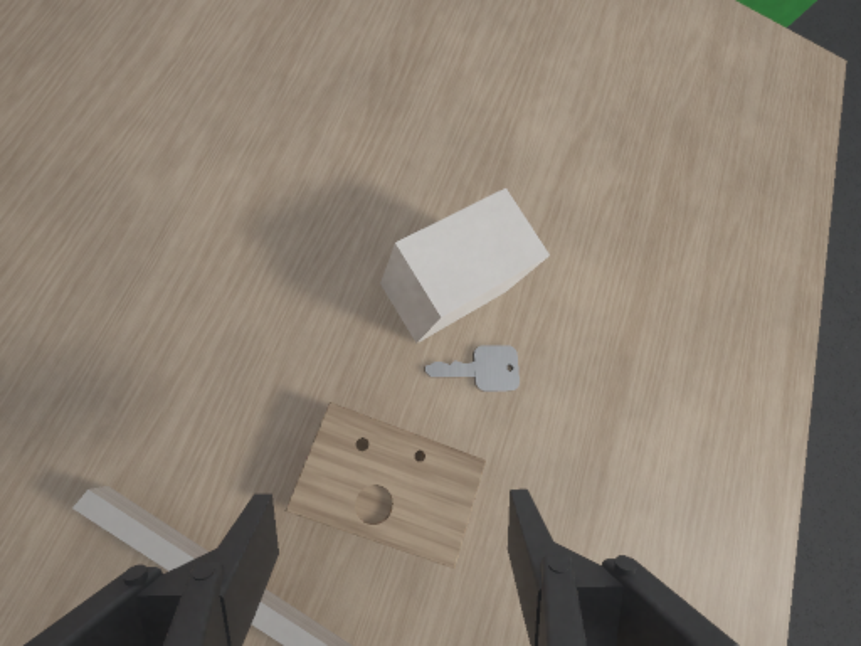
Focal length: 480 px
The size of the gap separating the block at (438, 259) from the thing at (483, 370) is 0.013 m.
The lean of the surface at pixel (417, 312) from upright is 0 deg.
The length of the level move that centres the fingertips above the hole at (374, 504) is 0.005 m.
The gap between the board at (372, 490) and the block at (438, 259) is 0.046 m.
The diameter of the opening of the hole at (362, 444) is 0.006 m.
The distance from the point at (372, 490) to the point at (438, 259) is 0.110 m.
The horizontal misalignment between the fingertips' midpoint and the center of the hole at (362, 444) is 0.022 m.
